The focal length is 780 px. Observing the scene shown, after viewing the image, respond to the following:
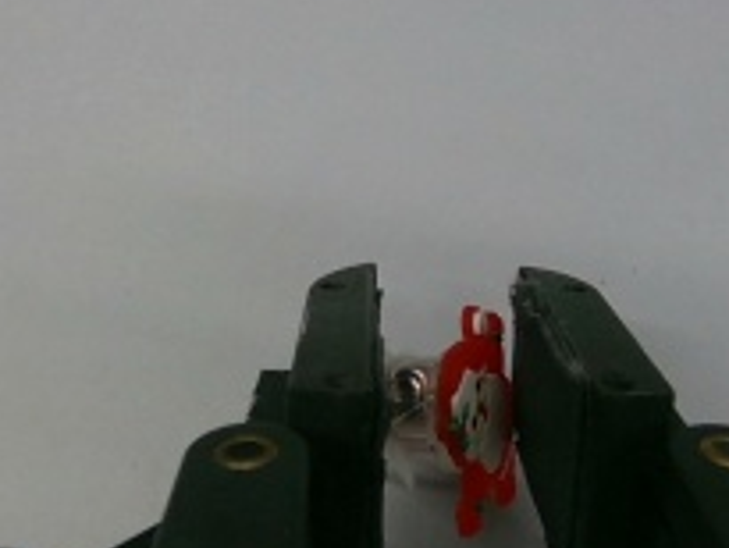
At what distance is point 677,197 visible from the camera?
14.1 cm

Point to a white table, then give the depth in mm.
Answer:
[698,87], 154 mm

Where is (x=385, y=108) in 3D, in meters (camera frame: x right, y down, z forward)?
(0.004, -0.034, 0.158)

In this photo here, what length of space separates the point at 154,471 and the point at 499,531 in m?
0.06

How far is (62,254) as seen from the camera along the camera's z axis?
0.15 m

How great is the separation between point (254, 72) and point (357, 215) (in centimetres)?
4.4

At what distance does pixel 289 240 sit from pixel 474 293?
0.04 metres

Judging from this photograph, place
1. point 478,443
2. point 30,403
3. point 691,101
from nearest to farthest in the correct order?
point 478,443
point 30,403
point 691,101

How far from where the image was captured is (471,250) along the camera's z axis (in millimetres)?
139

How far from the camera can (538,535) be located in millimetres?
112

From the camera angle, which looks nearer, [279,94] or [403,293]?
[403,293]

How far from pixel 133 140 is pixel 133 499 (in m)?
0.07

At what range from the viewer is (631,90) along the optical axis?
155 mm

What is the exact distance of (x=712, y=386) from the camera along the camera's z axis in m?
0.12

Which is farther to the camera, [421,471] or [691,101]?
[691,101]

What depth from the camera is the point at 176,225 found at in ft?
0.48

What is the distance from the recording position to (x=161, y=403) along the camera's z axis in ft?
0.42

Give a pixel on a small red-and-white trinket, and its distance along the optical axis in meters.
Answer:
[474,421], 0.087 meters

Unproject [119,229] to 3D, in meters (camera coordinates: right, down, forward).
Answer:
(-0.047, -0.008, 0.149)
